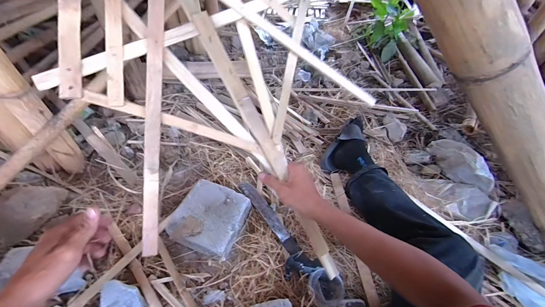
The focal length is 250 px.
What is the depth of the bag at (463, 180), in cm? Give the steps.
Edge pixels: (457, 141), (458, 219)
Actual span ≈ 27.4 cm
Apparent span = √((458 − 457)² + (219 − 141)²) = 78 px
Distance = focal length × actual span / apparent span = 250 × 27.4 / 78 = 87.8 cm
